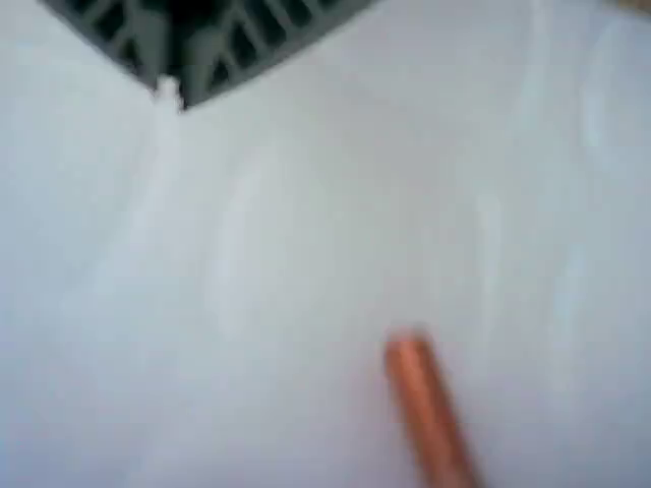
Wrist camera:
**If you measured straight from the point at (98,357) to the point at (81,429) with a ruler, what would you get? Reply in plain English.**
Straight-line distance, the point at (98,357) to the point at (81,429): 0.039 meters.

**which of the point at (89,394) and the point at (232,103) does the camera see from farther away
Answer in a sentence.**
Depth comparison of the point at (89,394) and the point at (232,103): the farther is the point at (89,394).

**The point at (76,391): less than 0.5 meters from camera? True or false?**
True

**please estimate depth for the point at (98,357)
Answer in a sentence.**
The photo places the point at (98,357) at a depth of 0.228 meters.

**How much distance separates the camera from the point at (98,446)? Answer in a sentence.**
Looking through the camera, the point at (98,446) is about 0.235 meters away.

**Guess how far the point at (34,419) is from the lens. Use a full sentence.**
The distance between the camera and the point at (34,419) comes out to 0.231 meters.

